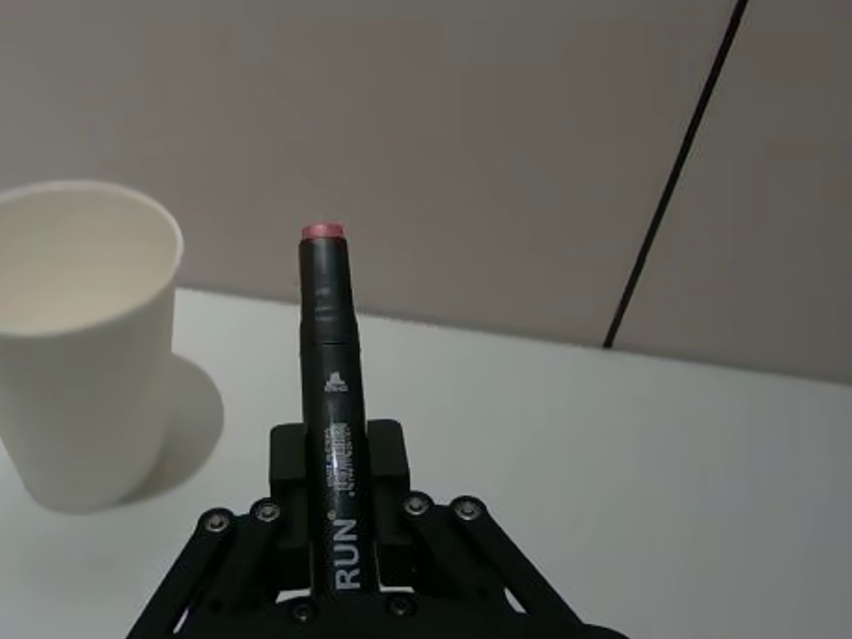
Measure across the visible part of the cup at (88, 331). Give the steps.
Actual size: about 12.5 cm
Edges: (15, 190), (156, 463)
Size in pixels = sqrt((156 - 15)^2 + (463 - 190)^2) = 307 px
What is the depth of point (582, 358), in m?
0.38
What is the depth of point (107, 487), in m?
0.29
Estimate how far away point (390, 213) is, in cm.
36.1
